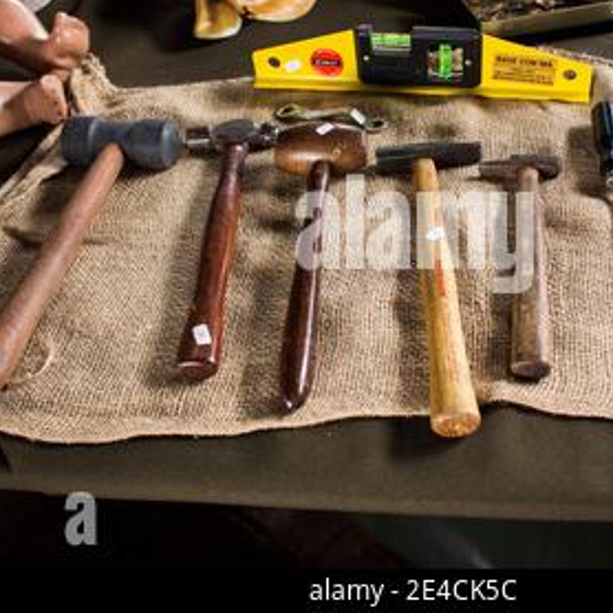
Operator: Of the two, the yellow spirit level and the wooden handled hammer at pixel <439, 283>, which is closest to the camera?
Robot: the wooden handled hammer
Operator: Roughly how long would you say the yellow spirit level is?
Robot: 259 millimetres
